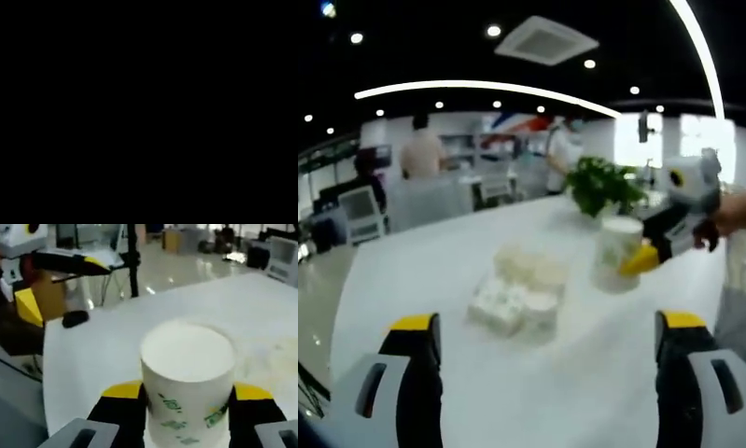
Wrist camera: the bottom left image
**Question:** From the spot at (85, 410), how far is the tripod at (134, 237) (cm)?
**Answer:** ~66.2 cm

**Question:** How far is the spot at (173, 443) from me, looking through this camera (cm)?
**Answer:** ~10.6 cm

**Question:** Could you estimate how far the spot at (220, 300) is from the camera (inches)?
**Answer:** ~24.7 in

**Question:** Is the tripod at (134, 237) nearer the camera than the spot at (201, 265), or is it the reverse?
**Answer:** the tripod at (134, 237)

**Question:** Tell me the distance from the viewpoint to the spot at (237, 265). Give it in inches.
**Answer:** ~157.6 in

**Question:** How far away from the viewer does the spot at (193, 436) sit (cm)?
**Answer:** ~9.3 cm

